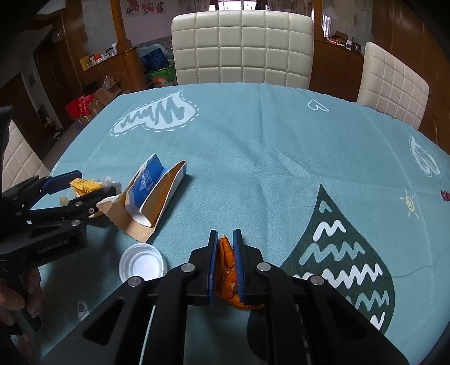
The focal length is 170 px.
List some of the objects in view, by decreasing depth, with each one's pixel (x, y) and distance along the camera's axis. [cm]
green bag: [165, 77], 192.3 cm
brown cardboard box: [84, 120], 160.7 cm
brown cardboard box: [95, 106], 150.4 cm
brown cardboard box: [105, 97], 146.7 cm
wooden cabinet: [126, 67], 138.1 cm
torn cardboard box piece: [140, 225], 14.0 cm
white plastic bottle cap: [143, 260], 11.9 cm

